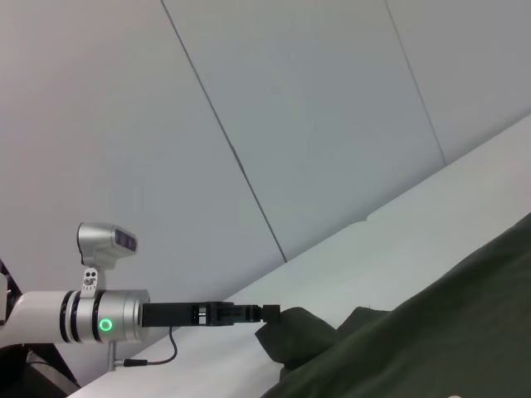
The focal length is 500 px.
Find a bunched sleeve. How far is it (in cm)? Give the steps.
Pixel: (299, 332)
Endpoints: (270, 356), (320, 319)
Span in the image = sqrt((320 - 270)**2 + (356 - 319)**2) = 62 px
Actual span ~ 7.6 cm
Distance = focal length * actual span / span in the image = 500 * 7.6 / 62 = 61.3 cm
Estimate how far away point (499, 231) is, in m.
0.644
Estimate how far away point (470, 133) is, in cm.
103.8
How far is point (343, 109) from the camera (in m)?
0.922
